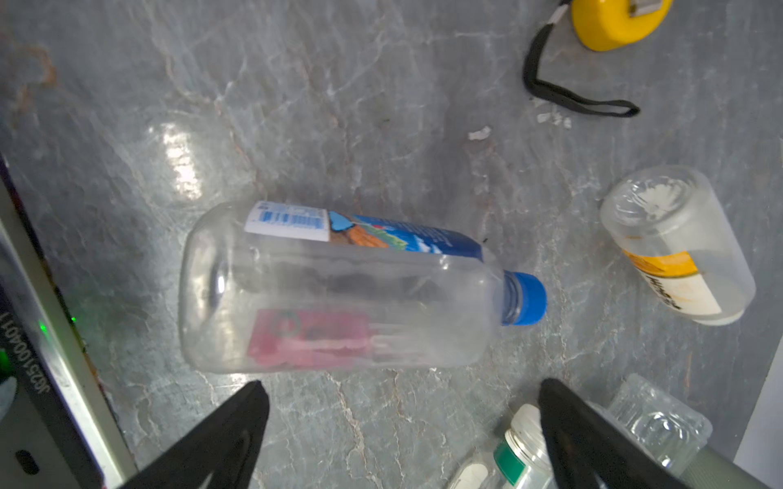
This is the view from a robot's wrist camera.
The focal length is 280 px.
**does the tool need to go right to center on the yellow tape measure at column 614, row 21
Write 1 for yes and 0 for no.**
1

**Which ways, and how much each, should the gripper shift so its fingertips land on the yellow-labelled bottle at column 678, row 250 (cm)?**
right: 18.9, then up: 0.0, then forward: 9.8

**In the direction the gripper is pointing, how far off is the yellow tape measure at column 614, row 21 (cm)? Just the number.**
13.2

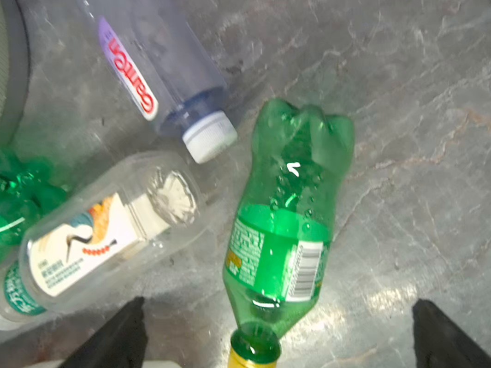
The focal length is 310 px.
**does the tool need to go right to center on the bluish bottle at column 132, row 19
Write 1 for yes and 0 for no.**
0

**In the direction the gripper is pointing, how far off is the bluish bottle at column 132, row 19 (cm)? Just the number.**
13.6

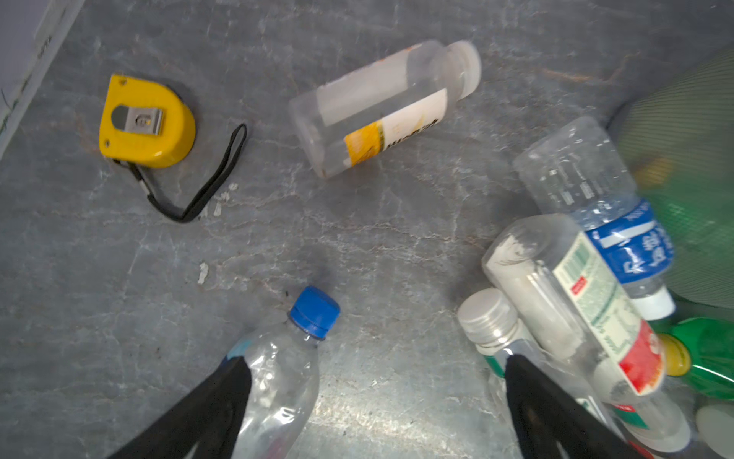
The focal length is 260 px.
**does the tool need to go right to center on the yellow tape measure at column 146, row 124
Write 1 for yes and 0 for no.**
0

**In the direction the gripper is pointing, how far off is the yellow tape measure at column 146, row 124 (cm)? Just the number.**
13.7

